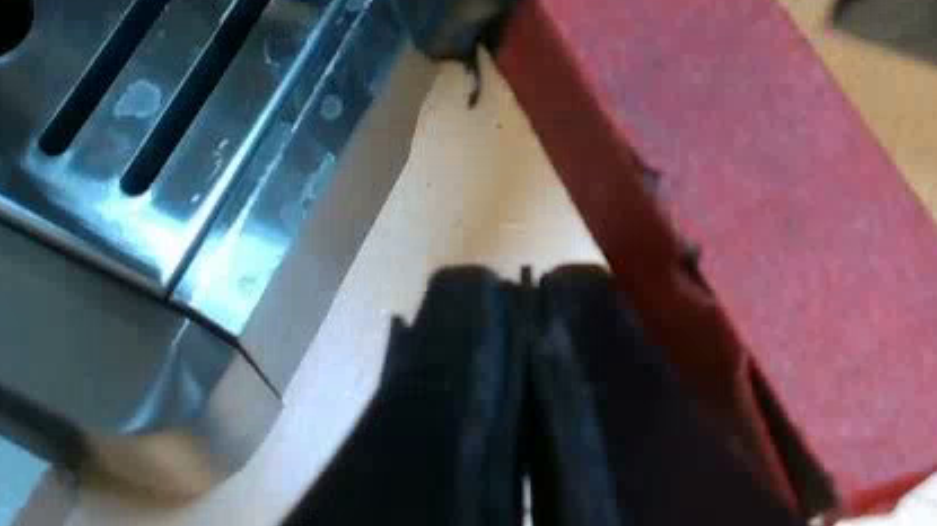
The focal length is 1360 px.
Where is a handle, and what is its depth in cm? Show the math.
Position in the image: (644, 5)
Edge pixels: (640, 297), (871, 134)
Size in pixels = √((871 − 640)² + (297 − 134)²) = 283 px
Real size ≈ 2.2 cm
Depth = focal length × real size / size in pixels = 1360 × 2.2 / 283 = 10.6 cm
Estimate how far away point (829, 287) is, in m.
0.101
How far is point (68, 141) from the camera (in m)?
0.235
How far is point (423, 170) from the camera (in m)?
0.305
